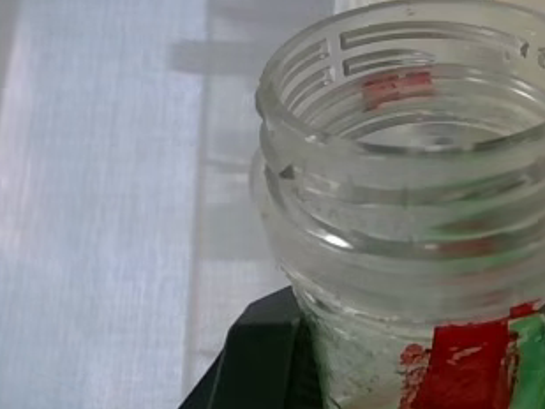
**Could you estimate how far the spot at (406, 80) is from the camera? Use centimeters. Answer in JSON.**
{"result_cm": 8.2}

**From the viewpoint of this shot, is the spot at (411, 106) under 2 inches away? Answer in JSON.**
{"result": false}

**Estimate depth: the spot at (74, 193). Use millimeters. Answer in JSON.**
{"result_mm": 850}

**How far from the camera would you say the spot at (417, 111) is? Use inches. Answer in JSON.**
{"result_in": 3.3}

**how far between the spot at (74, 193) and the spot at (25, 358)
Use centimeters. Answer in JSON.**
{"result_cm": 19.5}

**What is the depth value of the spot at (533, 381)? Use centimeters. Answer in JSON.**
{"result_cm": 7.2}

